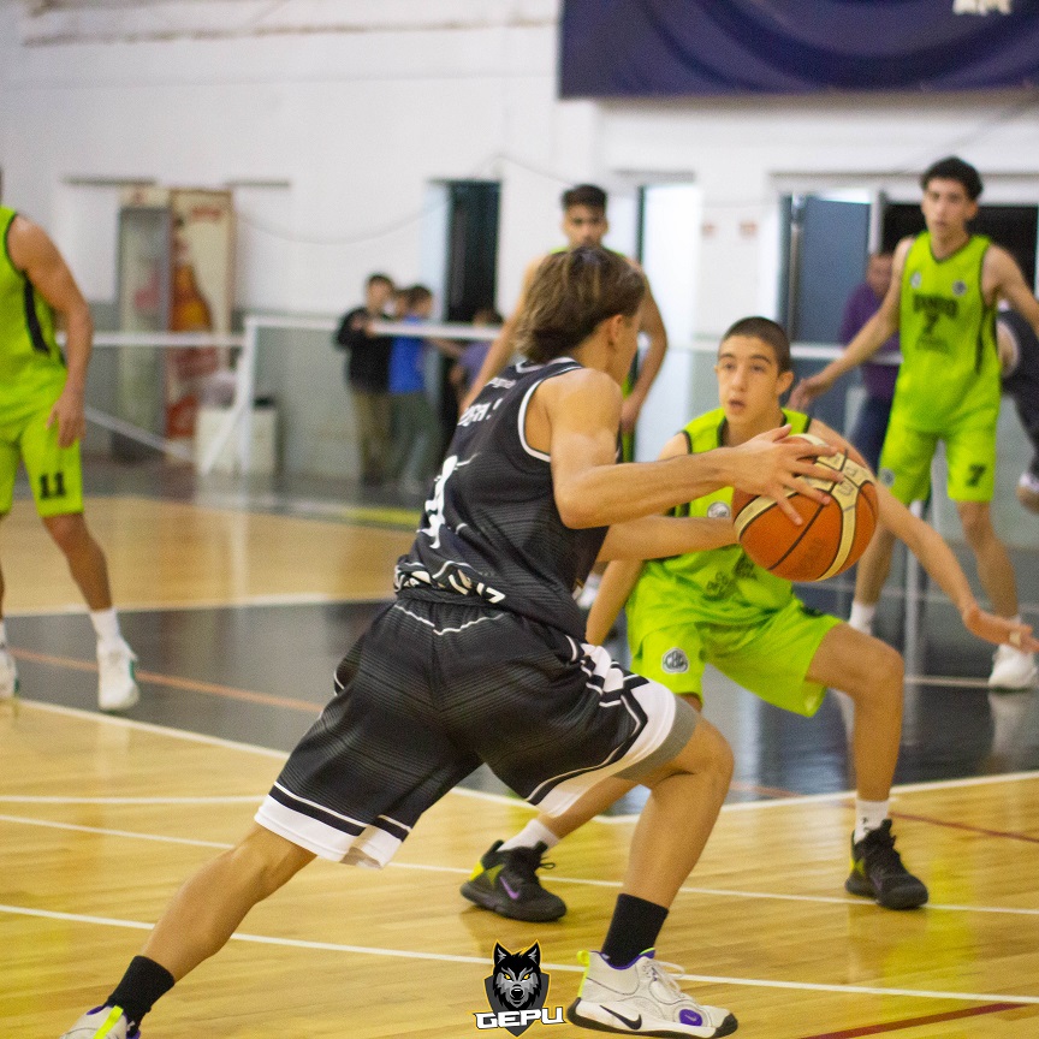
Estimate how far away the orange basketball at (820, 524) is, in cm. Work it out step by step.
Edge pixels: (732, 510), (878, 510)
True size: about 28.5 cm
Size in the image = 878 - 732 = 146 px
Focal length: about 3870 px
Distance = focal length * true size / size in the image = 3870 * 28.5 / 146 = 755.4 cm
